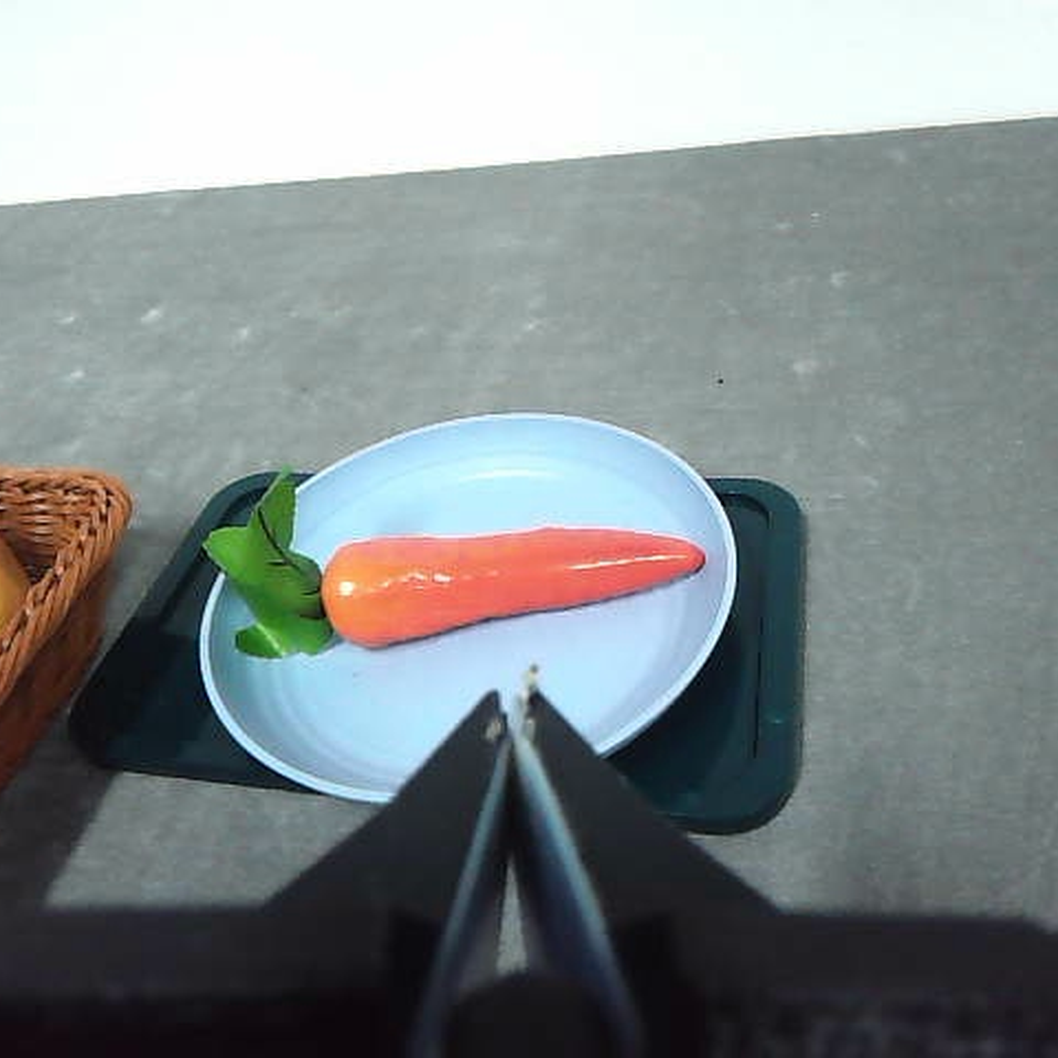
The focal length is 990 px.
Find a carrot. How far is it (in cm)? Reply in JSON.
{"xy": [393, 589], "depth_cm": 35.0}
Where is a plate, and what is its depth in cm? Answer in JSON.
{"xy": [344, 721], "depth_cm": 34.8}
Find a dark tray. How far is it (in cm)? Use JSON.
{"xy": [717, 761], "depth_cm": 31.6}
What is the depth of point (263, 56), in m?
0.709
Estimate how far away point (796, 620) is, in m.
0.353
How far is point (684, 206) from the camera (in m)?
0.625
